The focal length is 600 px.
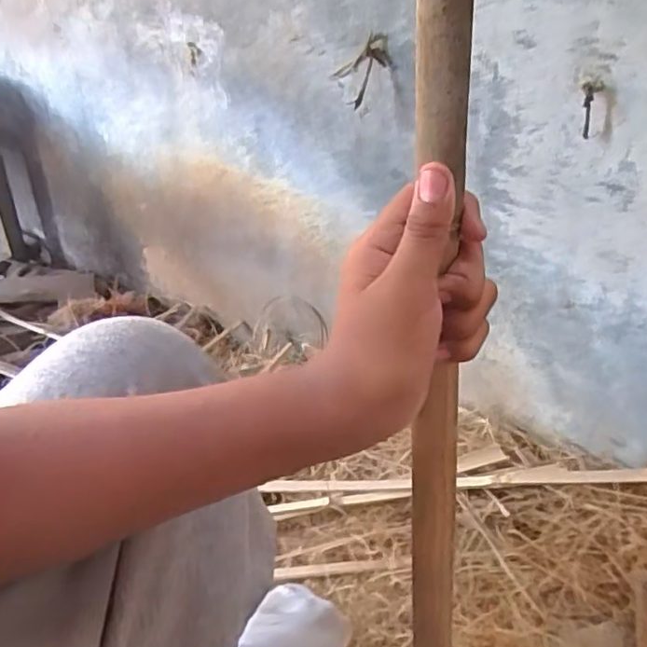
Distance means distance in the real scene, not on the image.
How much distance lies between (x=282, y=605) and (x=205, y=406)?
19.49 inches

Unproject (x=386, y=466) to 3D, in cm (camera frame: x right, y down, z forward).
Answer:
(9.2, 19.8, 87.8)

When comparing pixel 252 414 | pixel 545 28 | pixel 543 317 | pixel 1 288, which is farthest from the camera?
pixel 1 288

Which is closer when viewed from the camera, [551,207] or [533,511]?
[551,207]

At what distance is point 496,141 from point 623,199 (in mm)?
145

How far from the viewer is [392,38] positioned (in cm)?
63.4

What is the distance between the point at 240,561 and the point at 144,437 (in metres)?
0.176

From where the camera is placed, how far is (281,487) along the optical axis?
0.820m

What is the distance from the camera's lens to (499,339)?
0.806 m

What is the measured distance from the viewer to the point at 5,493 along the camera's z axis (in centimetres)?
29.6

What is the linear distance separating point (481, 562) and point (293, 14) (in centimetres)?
70.5

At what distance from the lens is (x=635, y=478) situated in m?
0.786

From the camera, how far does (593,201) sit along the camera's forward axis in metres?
0.627

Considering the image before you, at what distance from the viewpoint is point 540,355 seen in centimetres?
79.2

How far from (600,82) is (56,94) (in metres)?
0.839

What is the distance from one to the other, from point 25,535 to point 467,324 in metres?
0.235

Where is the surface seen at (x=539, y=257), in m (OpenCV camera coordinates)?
(0.258, -0.081, 0.703)

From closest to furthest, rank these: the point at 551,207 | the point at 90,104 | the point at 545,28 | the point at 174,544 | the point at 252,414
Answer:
the point at 252,414
the point at 174,544
the point at 545,28
the point at 551,207
the point at 90,104

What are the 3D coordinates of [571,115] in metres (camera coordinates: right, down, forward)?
(0.253, -0.212, 0.582)

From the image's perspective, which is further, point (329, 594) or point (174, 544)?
point (329, 594)

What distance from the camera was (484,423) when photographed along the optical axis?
88.4 cm

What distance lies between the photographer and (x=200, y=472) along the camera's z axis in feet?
1.000

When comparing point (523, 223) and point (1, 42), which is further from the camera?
point (1, 42)
